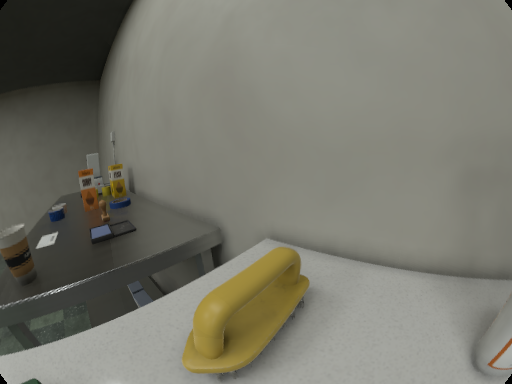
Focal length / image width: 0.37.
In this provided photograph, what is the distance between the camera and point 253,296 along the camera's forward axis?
0.129 m

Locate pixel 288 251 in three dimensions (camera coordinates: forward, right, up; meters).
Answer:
(0.177, 0.032, -0.058)

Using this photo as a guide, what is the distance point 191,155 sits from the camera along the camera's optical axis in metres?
0.513

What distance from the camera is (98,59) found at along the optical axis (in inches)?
70.96

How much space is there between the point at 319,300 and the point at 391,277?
122 millimetres

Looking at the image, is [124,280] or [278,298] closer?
[278,298]

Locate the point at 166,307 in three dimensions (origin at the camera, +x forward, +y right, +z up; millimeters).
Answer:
(192, -114, -148)

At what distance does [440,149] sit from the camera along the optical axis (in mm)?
163

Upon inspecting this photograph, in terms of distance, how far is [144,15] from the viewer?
70.1 cm

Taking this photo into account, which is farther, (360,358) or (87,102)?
(87,102)

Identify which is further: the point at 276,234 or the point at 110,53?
the point at 110,53

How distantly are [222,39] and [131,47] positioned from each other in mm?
1165

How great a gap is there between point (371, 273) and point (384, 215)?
0.090 m

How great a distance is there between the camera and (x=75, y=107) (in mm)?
2231

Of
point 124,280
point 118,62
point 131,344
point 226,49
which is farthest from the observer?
point 118,62

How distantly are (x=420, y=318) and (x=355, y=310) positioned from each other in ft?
0.287

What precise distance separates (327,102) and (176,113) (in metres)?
0.472

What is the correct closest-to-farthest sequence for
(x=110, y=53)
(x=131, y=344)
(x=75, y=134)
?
(x=131, y=344) → (x=110, y=53) → (x=75, y=134)

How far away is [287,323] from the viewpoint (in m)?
0.171

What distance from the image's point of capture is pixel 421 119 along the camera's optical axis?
0.172m

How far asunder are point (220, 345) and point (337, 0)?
476mm

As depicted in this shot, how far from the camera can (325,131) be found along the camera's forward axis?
27.0 cm

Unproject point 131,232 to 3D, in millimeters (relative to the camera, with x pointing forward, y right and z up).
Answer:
(449, -353, -115)
